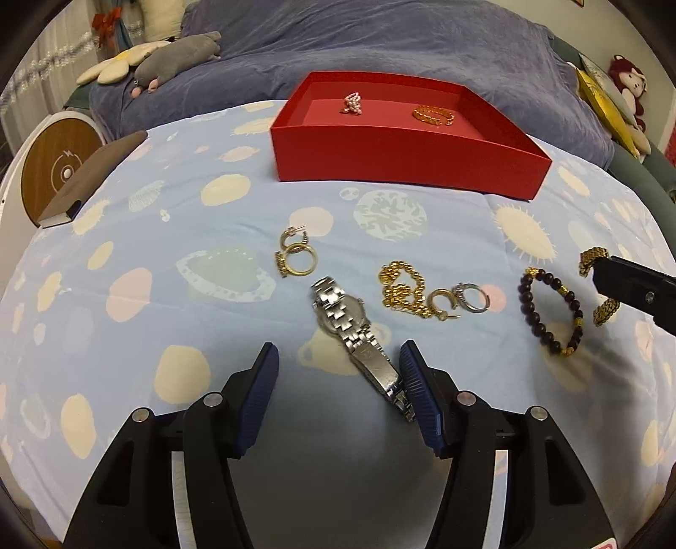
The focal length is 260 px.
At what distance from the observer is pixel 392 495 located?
0.09 m

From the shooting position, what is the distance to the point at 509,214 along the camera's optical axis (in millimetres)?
183

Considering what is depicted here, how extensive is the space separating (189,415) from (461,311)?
0.14 meters

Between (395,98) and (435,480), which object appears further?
(395,98)

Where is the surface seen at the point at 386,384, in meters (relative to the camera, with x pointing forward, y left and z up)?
(0.109, -0.021, -0.045)

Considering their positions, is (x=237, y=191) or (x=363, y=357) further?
(x=237, y=191)

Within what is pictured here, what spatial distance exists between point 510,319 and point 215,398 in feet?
0.51

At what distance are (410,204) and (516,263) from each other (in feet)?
0.29

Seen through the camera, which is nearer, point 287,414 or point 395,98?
point 287,414

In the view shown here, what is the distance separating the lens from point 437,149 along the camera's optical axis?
167 mm

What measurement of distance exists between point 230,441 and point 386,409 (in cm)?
7.2

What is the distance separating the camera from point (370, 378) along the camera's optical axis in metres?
0.11

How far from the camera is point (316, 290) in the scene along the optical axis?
137 millimetres

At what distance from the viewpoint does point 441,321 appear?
0.13m

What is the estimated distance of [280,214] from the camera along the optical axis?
177mm

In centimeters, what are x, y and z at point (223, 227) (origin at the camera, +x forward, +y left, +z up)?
(17.1, 8.3, 4.0)

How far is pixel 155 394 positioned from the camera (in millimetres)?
105

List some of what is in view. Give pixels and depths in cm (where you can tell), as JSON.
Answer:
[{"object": "silver ring", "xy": [473, 298]}, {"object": "silver watch", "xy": [351, 334], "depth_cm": 12.5}, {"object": "gold bangle", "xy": [433, 115]}, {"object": "brown book", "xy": [91, 178]}, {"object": "gold hoop earring", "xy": [442, 304]}, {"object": "gold chain", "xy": [399, 292]}]
